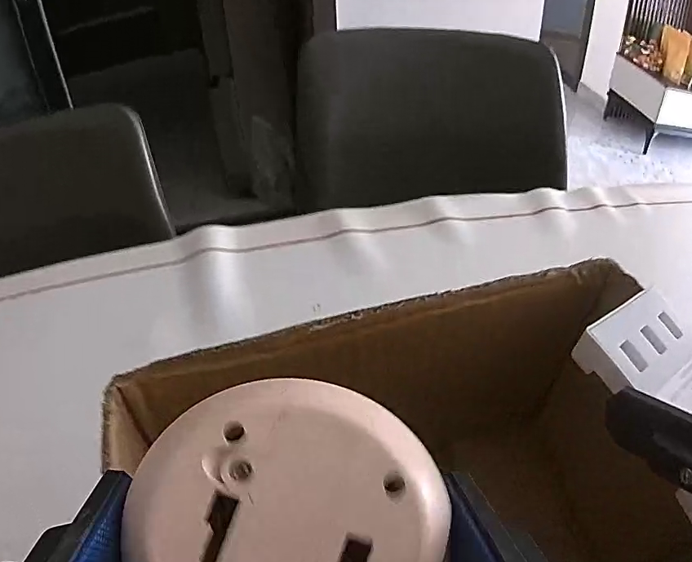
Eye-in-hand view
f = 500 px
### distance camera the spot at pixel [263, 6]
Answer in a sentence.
From the viewpoint of this photo, the spot at pixel [263, 6] is 125.1 cm away.

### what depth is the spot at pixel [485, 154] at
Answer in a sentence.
The camera sees the spot at pixel [485, 154] at a depth of 66.0 cm.

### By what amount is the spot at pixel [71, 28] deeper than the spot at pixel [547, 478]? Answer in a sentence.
From the viewpoint, the spot at pixel [71, 28] is farther than the spot at pixel [547, 478] by approximately 210.1 cm.

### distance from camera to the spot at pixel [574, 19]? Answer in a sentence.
As far as I can tell, the spot at pixel [574, 19] is 312.8 cm from the camera.

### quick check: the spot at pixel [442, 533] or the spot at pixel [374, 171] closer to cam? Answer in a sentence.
Checking the spot at pixel [442, 533] against the spot at pixel [374, 171], the one with less depth is the spot at pixel [442, 533].

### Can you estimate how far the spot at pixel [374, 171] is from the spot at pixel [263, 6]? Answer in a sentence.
The real-world distance between the spot at pixel [263, 6] and the spot at pixel [374, 171] is approximately 90.7 cm.

